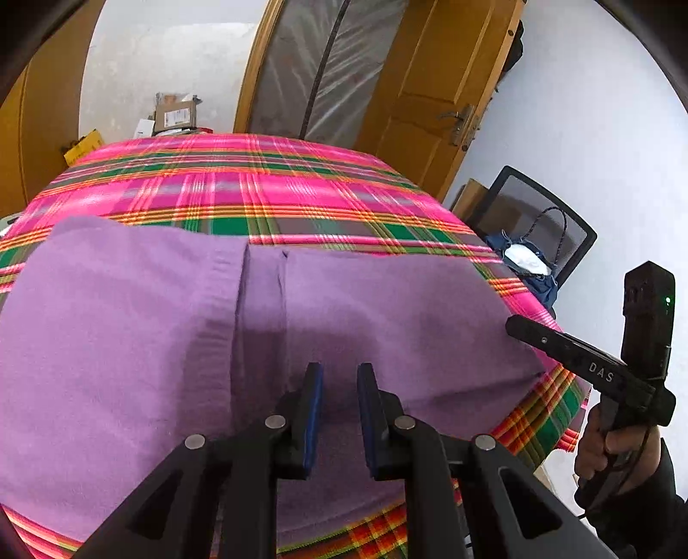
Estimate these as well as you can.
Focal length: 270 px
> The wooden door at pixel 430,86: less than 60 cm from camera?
no
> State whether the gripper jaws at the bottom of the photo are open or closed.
Open
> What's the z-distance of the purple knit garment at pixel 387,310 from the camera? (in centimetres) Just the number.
18.7
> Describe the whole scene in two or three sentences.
A purple garment lies on a surface covered with a bright plaid cloth, with black gripper jaws in front of it. On the right, a hand holds a black device near the edge of the garment. Behind are a wooden door, a pale wall and a black mesh-backed chair with a dark blue bag on it.
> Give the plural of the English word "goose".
Geese
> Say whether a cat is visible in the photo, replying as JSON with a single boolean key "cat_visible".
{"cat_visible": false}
